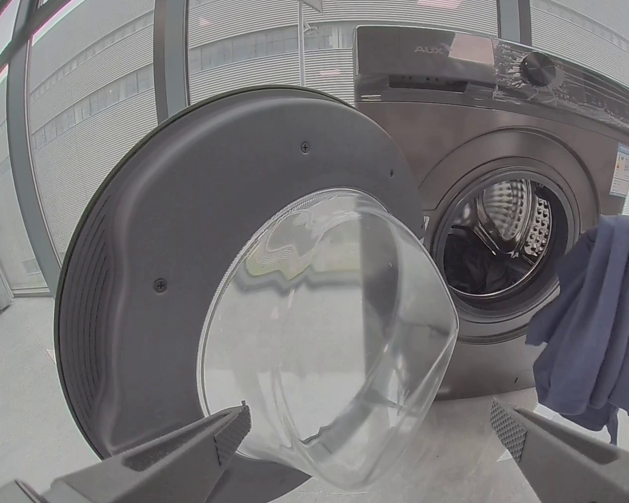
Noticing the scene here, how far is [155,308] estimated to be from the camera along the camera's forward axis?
13.2cm

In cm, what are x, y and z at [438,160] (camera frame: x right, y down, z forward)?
(19.2, -15.1, 37.1)

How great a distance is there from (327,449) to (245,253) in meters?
0.261

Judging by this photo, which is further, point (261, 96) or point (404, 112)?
point (404, 112)

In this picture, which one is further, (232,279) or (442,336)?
(442,336)

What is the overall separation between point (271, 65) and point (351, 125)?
111.0 centimetres

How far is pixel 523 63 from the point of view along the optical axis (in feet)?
0.891

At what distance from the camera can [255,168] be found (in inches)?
6.34

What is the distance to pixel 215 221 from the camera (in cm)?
15.0

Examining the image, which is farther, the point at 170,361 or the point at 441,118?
the point at 441,118

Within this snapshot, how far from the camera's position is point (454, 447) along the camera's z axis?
46.0cm

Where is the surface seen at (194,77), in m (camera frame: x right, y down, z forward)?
(-0.587, -0.814, 1.071)

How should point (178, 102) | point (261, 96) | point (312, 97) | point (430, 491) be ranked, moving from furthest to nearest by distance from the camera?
point (178, 102) > point (430, 491) > point (312, 97) > point (261, 96)

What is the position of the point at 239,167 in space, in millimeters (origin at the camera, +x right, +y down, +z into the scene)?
(-46, -50, 154)

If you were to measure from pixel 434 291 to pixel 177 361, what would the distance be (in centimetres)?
27.0

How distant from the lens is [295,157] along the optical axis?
180mm

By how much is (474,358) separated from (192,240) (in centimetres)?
63.3

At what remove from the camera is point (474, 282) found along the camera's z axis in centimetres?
56.2

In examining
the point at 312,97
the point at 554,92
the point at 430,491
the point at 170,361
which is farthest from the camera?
the point at 430,491

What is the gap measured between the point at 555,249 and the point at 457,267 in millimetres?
255

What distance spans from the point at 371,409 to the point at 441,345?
131 millimetres

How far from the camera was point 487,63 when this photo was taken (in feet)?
0.946

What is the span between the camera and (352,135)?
0.214m
